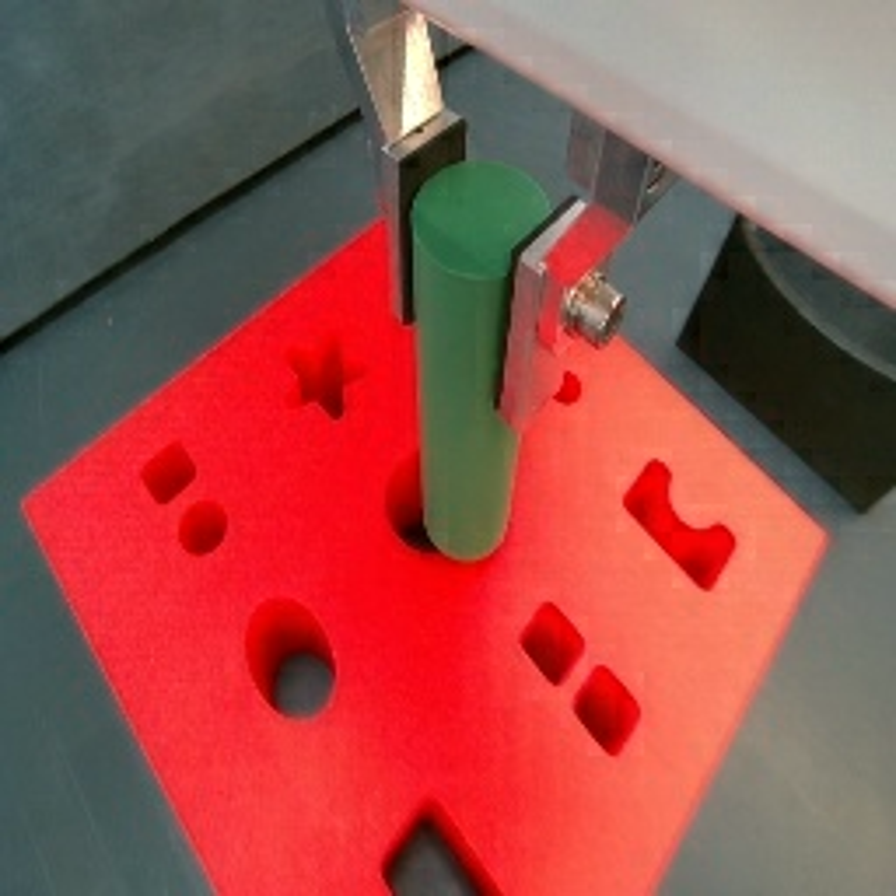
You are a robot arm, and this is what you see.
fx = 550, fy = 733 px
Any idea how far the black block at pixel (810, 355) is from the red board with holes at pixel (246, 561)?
27.1 centimeters
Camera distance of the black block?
26.8 centimeters
